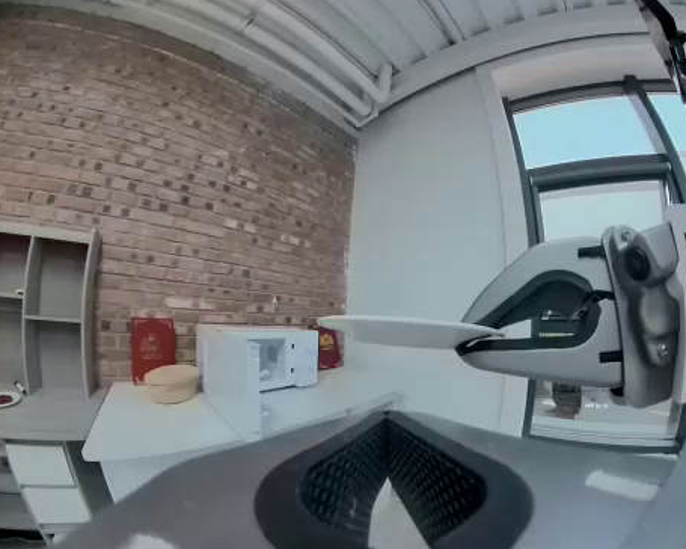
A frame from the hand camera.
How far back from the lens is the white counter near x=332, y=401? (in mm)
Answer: 778
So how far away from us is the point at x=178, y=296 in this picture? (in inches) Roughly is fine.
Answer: 37
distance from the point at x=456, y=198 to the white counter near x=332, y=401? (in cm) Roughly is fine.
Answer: 112
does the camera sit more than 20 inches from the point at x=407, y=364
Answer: Yes.
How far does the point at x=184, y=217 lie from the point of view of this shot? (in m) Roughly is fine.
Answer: 0.98
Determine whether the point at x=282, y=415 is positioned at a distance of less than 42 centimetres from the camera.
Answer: No.
